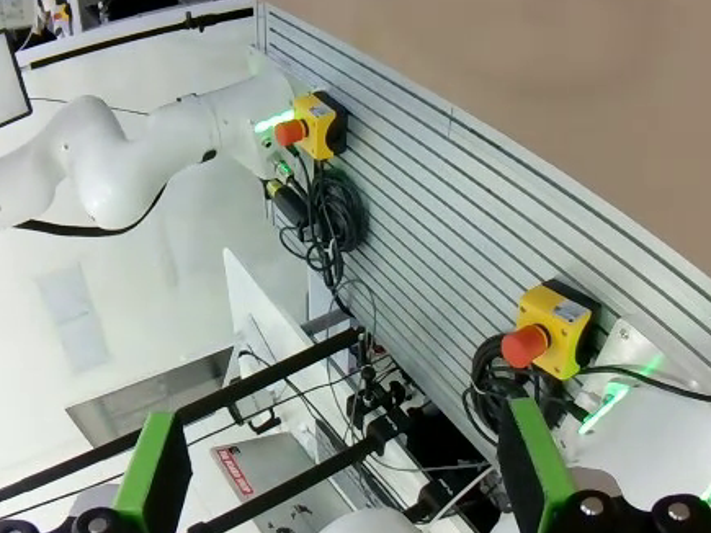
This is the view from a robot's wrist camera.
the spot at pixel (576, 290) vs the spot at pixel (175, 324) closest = spot at pixel (576, 290)
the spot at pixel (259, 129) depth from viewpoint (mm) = 948
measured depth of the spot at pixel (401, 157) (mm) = 814
